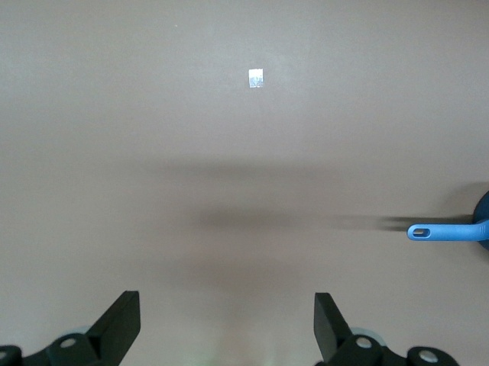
To line up with the small white tag at <257, 77>, the gripper must shift right.
Looking through the wrist camera, the vertical separation between the gripper's forward line and the small white tag at <257, 77> is 22.2 centimeters up.
